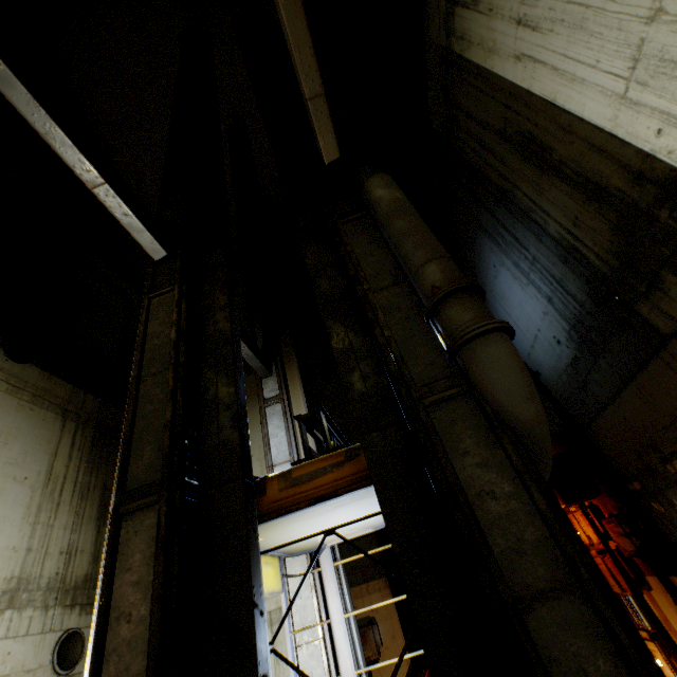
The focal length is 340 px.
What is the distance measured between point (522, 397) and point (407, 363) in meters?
1.03

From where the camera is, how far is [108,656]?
2596 mm

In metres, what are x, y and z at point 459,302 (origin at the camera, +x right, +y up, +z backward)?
(1.16, 0.35, -3.24)

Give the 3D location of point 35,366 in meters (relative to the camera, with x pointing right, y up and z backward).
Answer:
(-8.43, -0.78, -9.41)

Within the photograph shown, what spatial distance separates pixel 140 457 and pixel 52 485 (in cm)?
781

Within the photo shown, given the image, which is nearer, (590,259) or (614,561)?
(590,259)

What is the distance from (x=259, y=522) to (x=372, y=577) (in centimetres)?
588

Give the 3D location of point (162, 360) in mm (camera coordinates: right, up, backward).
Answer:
(-2221, -274, -4270)

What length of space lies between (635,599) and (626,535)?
78.3 inches

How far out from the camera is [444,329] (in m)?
3.29

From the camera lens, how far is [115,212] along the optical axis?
4.77 meters

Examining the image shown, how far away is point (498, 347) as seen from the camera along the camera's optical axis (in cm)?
290

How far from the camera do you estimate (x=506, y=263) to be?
608 cm

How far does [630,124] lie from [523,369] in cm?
244

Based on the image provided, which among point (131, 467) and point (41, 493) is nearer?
point (131, 467)

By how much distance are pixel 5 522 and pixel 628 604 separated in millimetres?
12580

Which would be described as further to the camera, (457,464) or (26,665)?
(26,665)

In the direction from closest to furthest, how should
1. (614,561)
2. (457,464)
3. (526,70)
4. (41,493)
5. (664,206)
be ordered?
1. (457,464)
2. (664,206)
3. (526,70)
4. (614,561)
5. (41,493)

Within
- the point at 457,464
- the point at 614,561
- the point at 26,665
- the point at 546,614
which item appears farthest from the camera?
the point at 26,665

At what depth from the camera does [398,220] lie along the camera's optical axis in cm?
417

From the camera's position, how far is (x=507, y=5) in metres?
3.93

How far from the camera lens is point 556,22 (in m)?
3.39

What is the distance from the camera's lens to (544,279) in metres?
5.14
